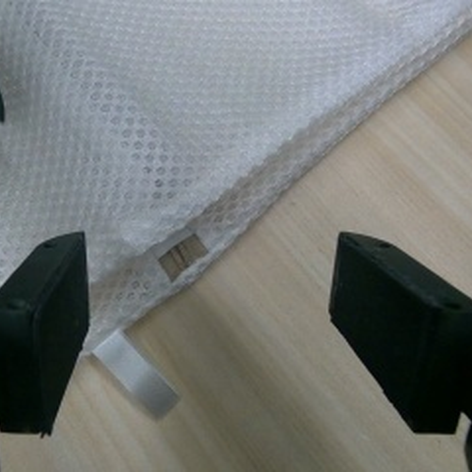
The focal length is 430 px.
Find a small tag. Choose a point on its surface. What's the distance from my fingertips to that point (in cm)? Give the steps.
Where the fingertips would meet: at (208, 260), depth ~ 11.2 cm
Small tag: at (138, 374), depth ~ 14.0 cm
Ahead = object depth - fingertip depth = 14.0 - 11.2 = 2.8 cm
Right of the fingertips ~ -2.0 cm
Down from the fingertips ~ 3.9 cm
Straight-line distance = sqrt(ahead**2 + right**2 + down**2) = sqrt(2.8**2 + (-2.0)**2 + 3.9**2) = 5.2 cm
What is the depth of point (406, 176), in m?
0.15
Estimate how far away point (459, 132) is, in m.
0.15
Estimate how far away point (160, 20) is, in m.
0.17
